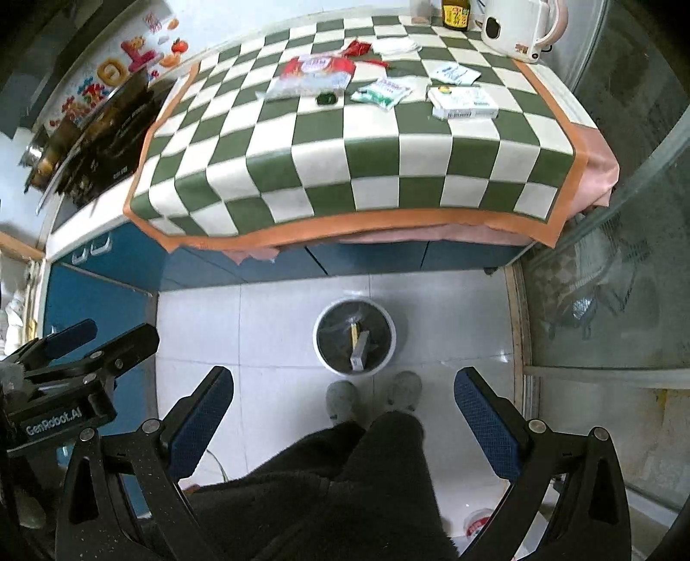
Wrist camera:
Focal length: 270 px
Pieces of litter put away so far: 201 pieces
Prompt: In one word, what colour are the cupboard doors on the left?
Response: Blue

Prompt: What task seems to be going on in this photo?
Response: Someone seems to be clearing litter off a table and into a bin.

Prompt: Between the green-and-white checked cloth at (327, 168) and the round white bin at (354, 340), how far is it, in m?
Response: Approximately 0.669 meters

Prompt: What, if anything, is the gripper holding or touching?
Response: The gripper isn't holding or touching anything.

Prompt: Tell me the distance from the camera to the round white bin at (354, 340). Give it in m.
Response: Approximately 0.927 meters

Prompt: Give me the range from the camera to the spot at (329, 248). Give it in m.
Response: Approximately 0.721 meters

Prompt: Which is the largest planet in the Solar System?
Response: Jupiter is the largest planet in the Solar System.

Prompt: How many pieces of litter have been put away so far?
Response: So far, 201 pieces of litter have been put away.

